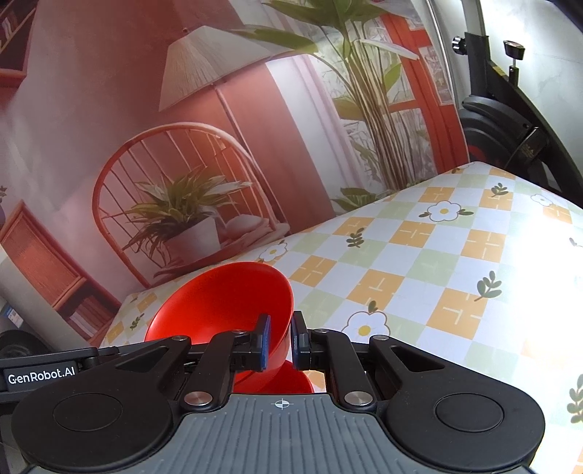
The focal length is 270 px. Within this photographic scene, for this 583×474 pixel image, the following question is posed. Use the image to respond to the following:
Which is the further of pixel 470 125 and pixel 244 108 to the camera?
pixel 470 125

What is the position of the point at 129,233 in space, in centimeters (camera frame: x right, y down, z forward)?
(-36.3, -5.1, 59.4)

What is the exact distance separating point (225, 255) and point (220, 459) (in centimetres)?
63.7

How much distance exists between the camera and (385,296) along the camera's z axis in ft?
1.013

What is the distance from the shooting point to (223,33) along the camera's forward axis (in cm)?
38.7

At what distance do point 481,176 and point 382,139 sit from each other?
0.241 m

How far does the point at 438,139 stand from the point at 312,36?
37.1cm

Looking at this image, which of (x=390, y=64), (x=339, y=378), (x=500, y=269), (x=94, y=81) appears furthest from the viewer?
(x=390, y=64)

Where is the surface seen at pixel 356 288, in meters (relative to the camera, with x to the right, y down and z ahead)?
(0.101, 0.044, 0.342)

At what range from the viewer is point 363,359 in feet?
0.287

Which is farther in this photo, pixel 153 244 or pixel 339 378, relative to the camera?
pixel 153 244

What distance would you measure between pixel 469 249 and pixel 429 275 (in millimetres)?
70

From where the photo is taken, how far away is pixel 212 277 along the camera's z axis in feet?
0.662

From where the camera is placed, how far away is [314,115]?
20.14 inches

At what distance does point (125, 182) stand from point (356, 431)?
2.037 ft

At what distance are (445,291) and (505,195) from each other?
22.5 centimetres

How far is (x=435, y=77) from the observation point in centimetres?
45.0

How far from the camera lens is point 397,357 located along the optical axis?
0.074m

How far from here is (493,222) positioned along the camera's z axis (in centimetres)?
29.5

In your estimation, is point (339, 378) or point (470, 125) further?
point (470, 125)

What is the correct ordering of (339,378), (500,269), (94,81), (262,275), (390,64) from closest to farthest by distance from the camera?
(339,378) < (262,275) < (500,269) < (94,81) < (390,64)

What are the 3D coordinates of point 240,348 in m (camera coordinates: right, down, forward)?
(-0.014, 0.034, 0.095)

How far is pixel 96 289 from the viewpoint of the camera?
660mm
